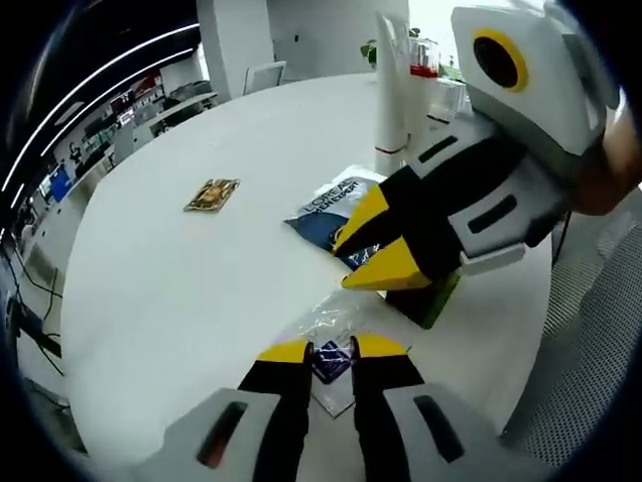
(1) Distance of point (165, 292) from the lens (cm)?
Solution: 15.6 cm
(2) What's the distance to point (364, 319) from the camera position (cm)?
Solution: 13.3 cm
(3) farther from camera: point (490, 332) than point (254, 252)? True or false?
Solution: False
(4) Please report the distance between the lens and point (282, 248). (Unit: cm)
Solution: 17.9 cm
